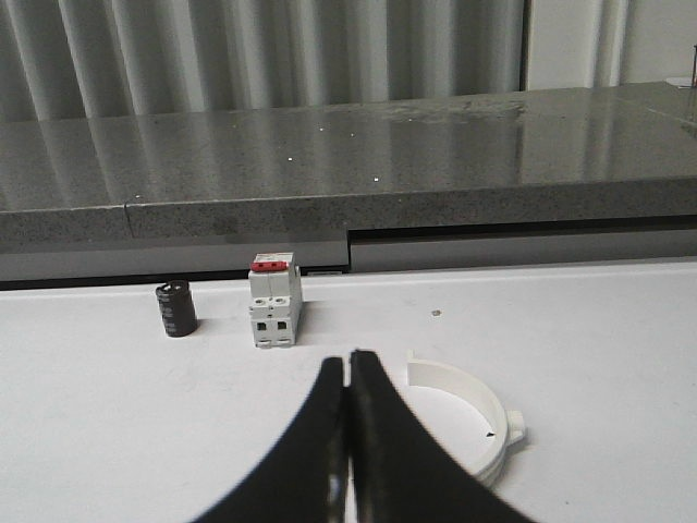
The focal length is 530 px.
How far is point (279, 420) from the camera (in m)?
0.392
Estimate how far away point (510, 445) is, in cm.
35.5
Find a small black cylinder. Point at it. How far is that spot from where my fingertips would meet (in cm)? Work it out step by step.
Where the fingertips would meet: at (358, 396), depth ≈ 11.7 cm
Small black cylinder: at (172, 294), depth ≈ 48.5 cm
Forward = object depth - fingertip depth = 48.5 - 11.7 = 36.8 cm
Right of the fingertips ≈ -15.8 cm
Down from the fingertips ≈ 0.9 cm
Total distance = √(forward² + right² + down²) = √(36.8² + (-15.8)² + 0.9²) = 40.1 cm
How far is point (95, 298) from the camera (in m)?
0.587
